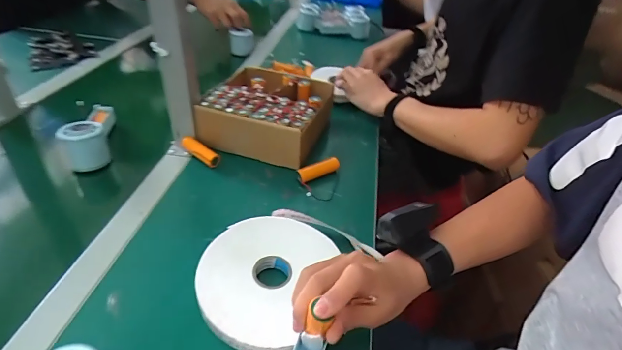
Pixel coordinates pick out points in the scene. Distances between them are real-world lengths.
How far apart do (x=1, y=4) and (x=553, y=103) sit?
157.6cm

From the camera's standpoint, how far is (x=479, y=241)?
398 millimetres

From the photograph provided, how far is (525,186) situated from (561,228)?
5.7 centimetres

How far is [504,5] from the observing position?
1.809 feet

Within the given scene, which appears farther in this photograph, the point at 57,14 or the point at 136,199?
the point at 57,14

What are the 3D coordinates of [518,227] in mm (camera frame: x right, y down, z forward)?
(228, 58, 406)

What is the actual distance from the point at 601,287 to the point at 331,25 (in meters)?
1.044

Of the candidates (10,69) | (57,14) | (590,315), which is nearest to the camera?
(590,315)

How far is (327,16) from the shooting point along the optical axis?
1.182 meters

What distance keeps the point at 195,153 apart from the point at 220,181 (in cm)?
6.7

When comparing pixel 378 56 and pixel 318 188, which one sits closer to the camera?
pixel 318 188

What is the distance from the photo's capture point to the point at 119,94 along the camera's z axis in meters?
1.135

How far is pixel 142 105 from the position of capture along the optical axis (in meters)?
1.223

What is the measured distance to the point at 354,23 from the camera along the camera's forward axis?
1.165m

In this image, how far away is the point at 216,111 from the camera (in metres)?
0.570

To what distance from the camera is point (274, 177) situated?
56.4 cm

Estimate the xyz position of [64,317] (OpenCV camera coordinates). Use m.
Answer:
(-0.243, 0.141, 0.365)

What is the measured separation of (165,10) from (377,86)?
0.473 metres

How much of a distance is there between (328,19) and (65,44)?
72.8 cm

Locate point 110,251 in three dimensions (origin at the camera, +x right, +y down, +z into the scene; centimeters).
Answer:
(-23.6, 9.1, 43.5)

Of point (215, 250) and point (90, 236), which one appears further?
point (90, 236)

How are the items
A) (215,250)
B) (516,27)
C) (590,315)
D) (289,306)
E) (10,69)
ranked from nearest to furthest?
(590,315) < (289,306) < (215,250) < (516,27) < (10,69)

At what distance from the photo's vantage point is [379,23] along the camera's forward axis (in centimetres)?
163.2
